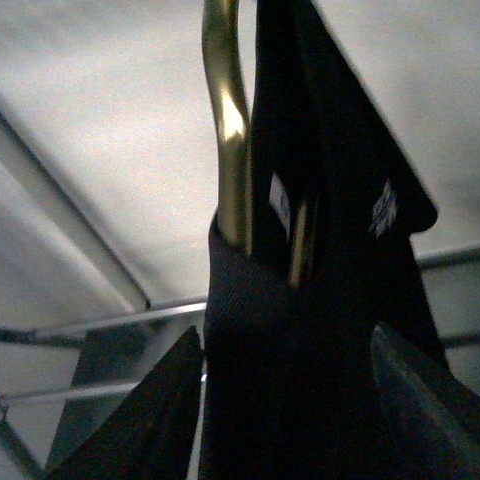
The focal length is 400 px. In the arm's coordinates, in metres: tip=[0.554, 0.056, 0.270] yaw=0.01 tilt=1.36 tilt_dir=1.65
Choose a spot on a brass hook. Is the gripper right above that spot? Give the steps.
Brass hook: pixel (225, 120)
Spot straight below the gripper: (276, 334)
Error right in the picture: about -0.001 m
Error up in the picture: about 0.035 m
Picture right, in the arm's axes = (cos(yaw), sin(yaw)) = (cos(0.01), sin(0.01)) = (1.000, 0.010)
Picture up, in the arm's axes = (-sin(yaw), cos(yaw)) = (-0.010, 1.000)
Move = error right * picture right + error up * picture up = -0.001 * (1.000, 0.010) + 0.035 * (-0.010, 1.000) = (-0.001, 0.035) m
Target = tip + move = (0.554, 0.056) + (-0.001, 0.035) = (0.553, 0.091) m
Length of the move = sqrt((-0.001)^2 + 0.035^2) = 0.035 m
Lined up (within 0.02 m)? 0.035 >= 0.02, so no
